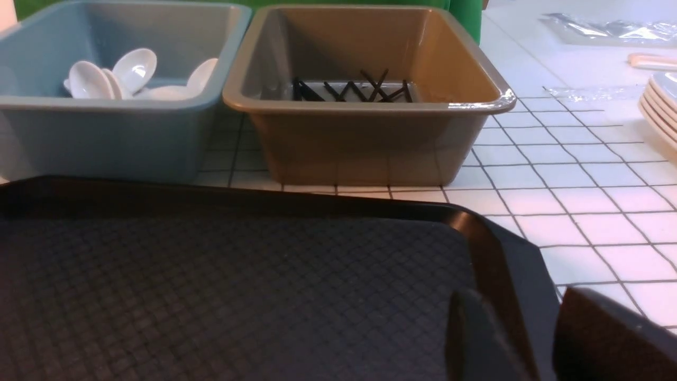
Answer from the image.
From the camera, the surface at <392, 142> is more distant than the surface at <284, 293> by 7.0 centimetres.
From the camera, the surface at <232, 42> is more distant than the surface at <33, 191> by 7.9 centimetres.
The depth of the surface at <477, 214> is 37.6 centimetres.
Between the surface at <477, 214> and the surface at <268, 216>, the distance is 16.6 centimetres.
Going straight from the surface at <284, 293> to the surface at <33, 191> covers 23.3 centimetres.
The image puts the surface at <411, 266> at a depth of 34.3 centimetres.
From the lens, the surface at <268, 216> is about 38.7 centimetres away.
